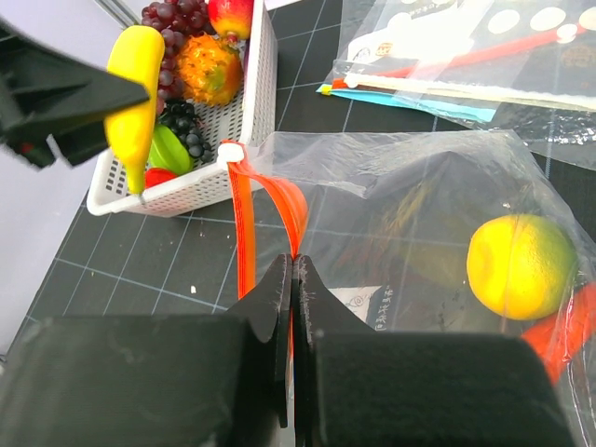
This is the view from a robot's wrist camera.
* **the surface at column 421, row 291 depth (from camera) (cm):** 32.0
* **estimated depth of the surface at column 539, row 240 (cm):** 27.1
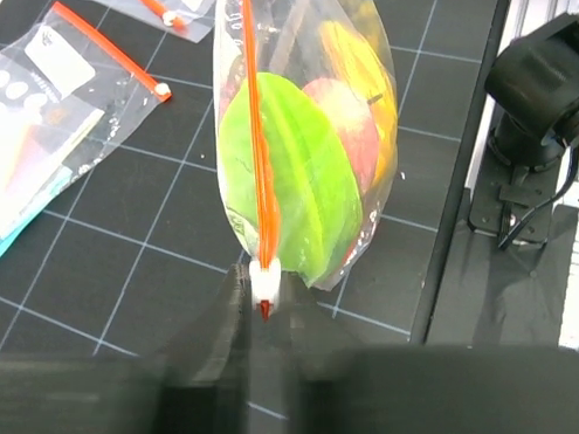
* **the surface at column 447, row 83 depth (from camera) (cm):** 50.9
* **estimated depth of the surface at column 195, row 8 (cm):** 60.4
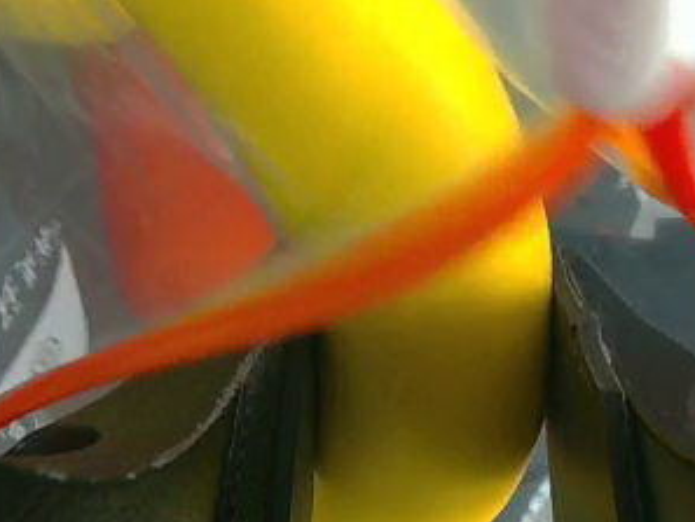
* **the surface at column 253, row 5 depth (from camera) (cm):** 9.8
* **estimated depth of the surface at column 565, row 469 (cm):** 10.6
